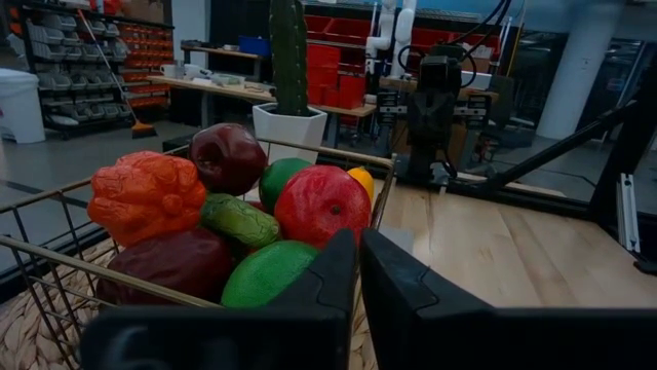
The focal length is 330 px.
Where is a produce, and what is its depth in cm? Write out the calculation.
Pixel: (149, 190)
Endpoints: (132, 154), (156, 235)
Apparent size = sqrt((156 - 132)**2 + (235 - 154)**2) = 84 px
Real size ~ 6.4 cm
Depth = focal length * real size / apparent size = 330 * 6.4 / 84 = 25.1 cm
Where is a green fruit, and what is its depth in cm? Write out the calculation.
Pixel: (279, 173)
Endpoints: (260, 201), (295, 158)
Apparent size = sqrt((295 - 260)**2 + (201 - 158)**2) = 55 px
Real size ~ 5.7 cm
Depth = focal length * real size / apparent size = 330 * 5.7 / 55 = 34.2 cm
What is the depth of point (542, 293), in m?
0.426
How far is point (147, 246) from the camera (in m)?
0.224
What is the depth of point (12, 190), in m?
2.298
